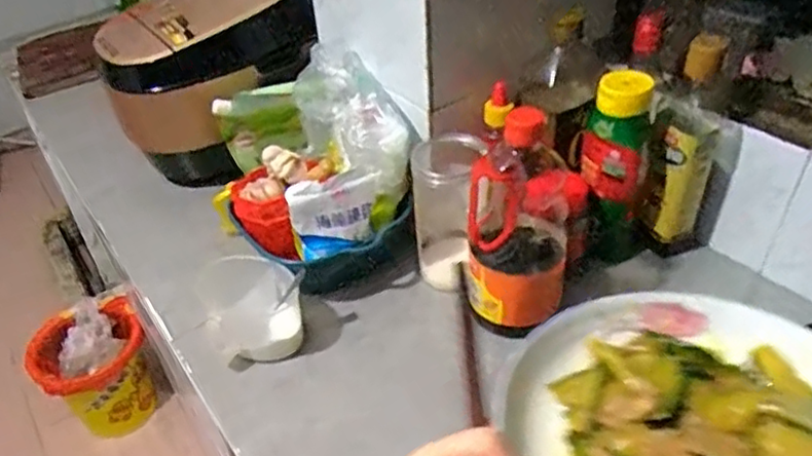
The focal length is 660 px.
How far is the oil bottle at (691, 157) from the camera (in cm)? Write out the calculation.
Edge pixels: (704, 32), (681, 252)
True span ≈ 24.6 cm
Apparent span = sqrt((704 - 681)^2 + (252 - 32)^2) = 221 px
Depth = focal length * true span / apparent span = 660 * 24.6 / 221 = 73.5 cm
